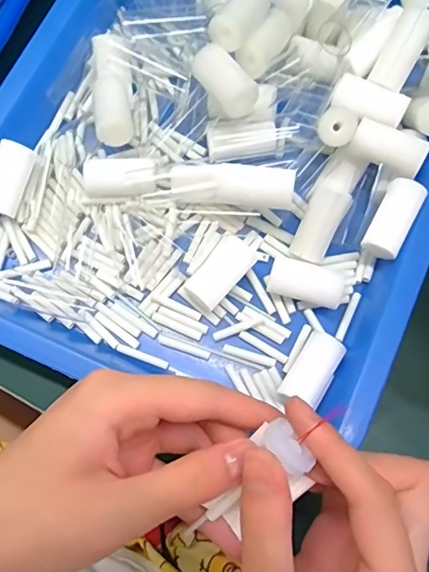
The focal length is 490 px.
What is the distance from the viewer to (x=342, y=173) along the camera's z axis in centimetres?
29.1

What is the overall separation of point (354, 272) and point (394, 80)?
0.110 m

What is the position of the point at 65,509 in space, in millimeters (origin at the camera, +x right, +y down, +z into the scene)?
(-50, 75, 158)

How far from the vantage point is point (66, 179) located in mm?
301

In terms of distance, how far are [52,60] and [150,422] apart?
238 millimetres

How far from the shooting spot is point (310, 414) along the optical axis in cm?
17.5

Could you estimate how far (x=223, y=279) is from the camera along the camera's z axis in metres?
0.275

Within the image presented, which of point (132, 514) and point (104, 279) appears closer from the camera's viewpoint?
point (132, 514)

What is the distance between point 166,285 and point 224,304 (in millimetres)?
36

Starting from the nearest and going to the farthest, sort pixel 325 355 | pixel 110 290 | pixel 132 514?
pixel 132 514, pixel 325 355, pixel 110 290

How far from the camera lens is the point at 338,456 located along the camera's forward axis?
0.562 feet

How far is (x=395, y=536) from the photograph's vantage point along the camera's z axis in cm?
16.1

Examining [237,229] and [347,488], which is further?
[237,229]

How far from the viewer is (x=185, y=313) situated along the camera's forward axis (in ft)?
0.924

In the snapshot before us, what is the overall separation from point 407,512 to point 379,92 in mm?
224

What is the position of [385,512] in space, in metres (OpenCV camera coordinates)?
(0.059, 0.078, 0.165)

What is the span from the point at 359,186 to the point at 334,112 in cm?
4.6

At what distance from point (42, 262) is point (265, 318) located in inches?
5.32

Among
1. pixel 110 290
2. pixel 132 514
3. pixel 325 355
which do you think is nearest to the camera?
pixel 132 514

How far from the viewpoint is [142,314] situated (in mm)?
282

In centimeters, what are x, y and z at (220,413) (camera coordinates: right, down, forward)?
(0.2, 5.0, 18.8)

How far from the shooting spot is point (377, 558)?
0.523ft

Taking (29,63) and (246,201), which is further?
(29,63)
